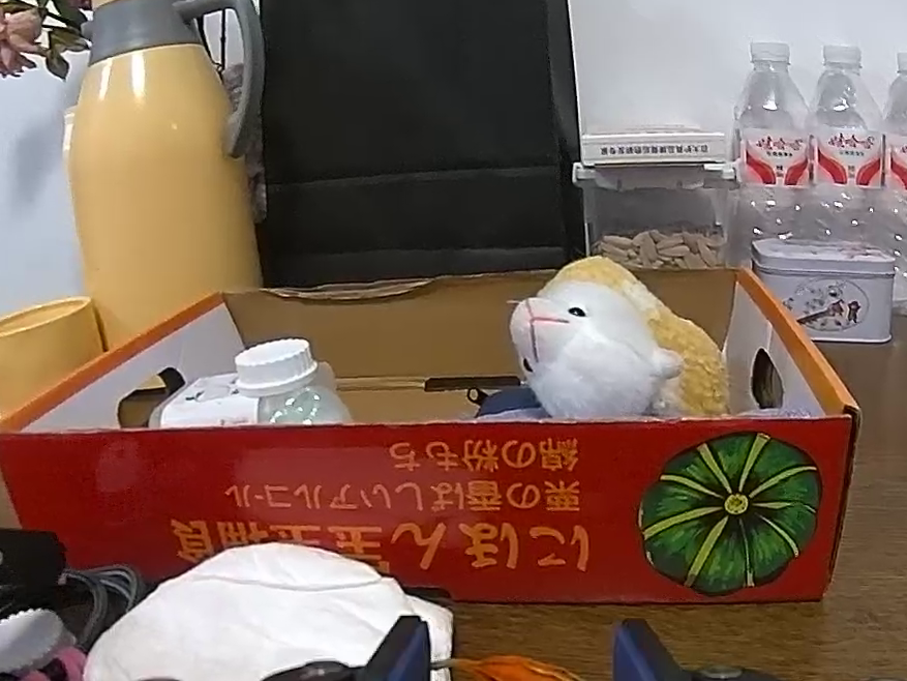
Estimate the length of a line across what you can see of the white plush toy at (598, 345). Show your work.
Physical span ≈ 5.2 cm
Edge pixels: (537, 399), (639, 310)
Apparent span = √((639 - 537)² + (399 - 310)²) = 135 px
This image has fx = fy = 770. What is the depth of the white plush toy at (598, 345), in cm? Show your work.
Depth = focal length × physical span / apparent span = 770 × 5.2 / 135 = 29.7 cm
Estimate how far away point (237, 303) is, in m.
0.45
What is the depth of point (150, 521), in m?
0.26
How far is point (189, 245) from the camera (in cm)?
48.2
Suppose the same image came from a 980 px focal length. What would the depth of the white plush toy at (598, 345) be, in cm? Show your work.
Depth = focal length × physical span / apparent span = 980 × 5.2 / 135 = 37.7 cm
